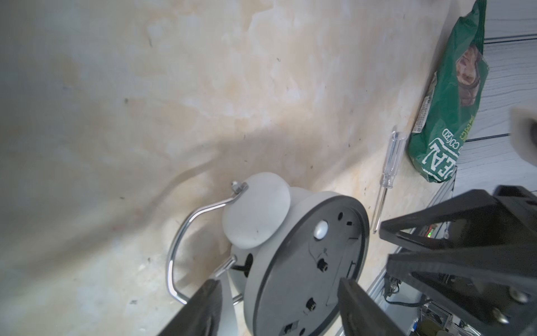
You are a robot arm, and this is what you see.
How far is the dark green foil bag seen at (450, 105) laterally from where the fingertips are?
Right 26.2 centimetres.

In the wrist-mounted camera's frame, is an up or a down shift needed to point at the dark green foil bag seen at (450, 105)?
Up.

What is the projected distance from the fingertips to the dark green foil bag seen at (450, 105) along the approach direction?
Approx. 23.2 centimetres.

